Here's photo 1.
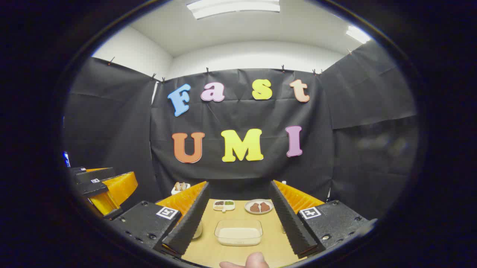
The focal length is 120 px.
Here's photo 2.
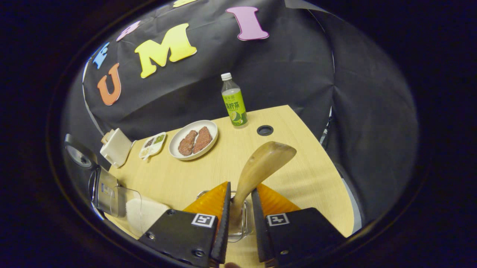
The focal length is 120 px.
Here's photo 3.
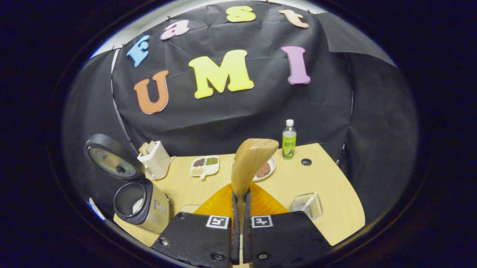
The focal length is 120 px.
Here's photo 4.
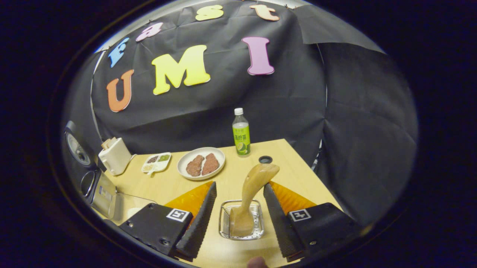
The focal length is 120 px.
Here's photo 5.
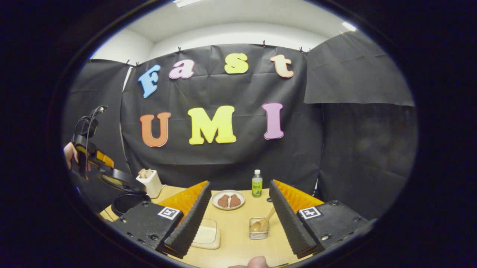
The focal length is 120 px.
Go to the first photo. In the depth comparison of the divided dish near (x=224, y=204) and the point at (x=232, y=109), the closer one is the divided dish near (x=224, y=204).
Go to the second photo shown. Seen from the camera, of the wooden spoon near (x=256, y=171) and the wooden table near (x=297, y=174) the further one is the wooden table.
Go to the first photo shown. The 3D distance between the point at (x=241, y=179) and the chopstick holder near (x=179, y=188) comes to 52.2 cm.
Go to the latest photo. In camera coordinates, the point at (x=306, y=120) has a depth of 86.7 cm.
